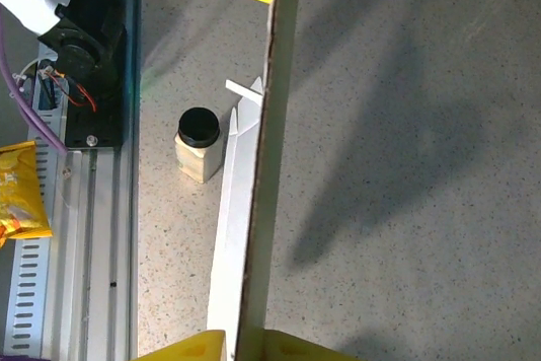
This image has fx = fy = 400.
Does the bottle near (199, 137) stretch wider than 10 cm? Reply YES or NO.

NO.

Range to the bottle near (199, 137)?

41 cm.

